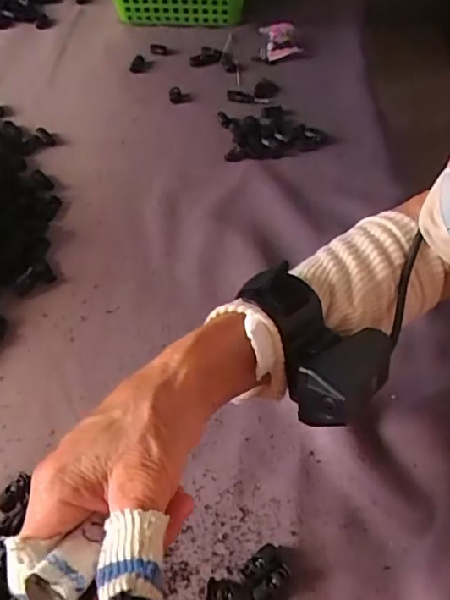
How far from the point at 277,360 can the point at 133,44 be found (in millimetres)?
565

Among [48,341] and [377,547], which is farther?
[48,341]

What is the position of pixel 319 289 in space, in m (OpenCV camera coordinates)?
(0.055, -0.006, 0.311)

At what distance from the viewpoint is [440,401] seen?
406mm

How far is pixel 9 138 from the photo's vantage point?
1.844ft

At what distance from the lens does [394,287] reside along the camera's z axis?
33.2cm

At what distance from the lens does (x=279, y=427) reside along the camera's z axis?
38.3 centimetres

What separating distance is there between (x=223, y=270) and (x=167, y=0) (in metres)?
0.42

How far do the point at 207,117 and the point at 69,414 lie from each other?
0.39m

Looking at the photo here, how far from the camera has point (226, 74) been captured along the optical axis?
2.144 feet

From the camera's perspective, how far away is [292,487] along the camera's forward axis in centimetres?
35.8

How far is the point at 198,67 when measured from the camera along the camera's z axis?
669 millimetres

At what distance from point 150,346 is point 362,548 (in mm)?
214

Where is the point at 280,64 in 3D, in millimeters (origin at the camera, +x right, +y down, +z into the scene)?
(69, -298, 664)

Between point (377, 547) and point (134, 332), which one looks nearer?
point (377, 547)

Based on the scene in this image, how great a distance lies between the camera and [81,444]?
0.726 feet

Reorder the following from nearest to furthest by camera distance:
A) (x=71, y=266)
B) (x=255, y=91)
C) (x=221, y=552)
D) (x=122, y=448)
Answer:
(x=122, y=448) → (x=221, y=552) → (x=71, y=266) → (x=255, y=91)

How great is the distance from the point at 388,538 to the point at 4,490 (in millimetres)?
254

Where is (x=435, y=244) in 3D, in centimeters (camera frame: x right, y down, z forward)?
(12.8, -3.4, 32.7)

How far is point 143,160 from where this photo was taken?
560 mm

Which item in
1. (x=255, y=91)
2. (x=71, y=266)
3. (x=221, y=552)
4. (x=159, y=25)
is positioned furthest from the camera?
(x=159, y=25)

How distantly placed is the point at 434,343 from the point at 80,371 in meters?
0.28

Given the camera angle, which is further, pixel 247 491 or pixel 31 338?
pixel 31 338
